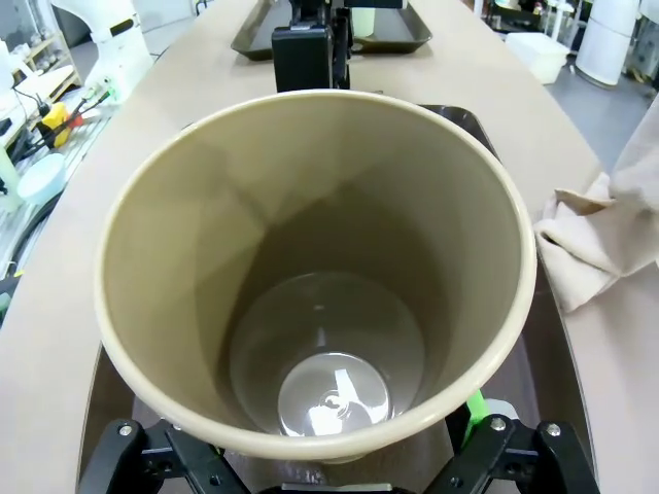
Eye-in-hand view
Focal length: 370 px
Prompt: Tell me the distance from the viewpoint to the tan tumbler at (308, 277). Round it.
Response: 16 centimeters.

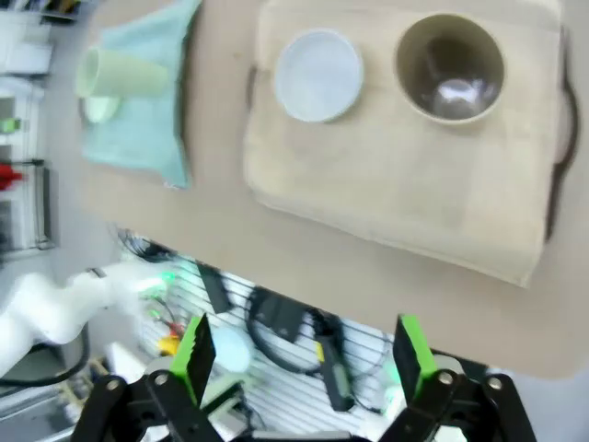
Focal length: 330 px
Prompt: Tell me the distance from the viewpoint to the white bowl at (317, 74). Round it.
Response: 39 centimeters.

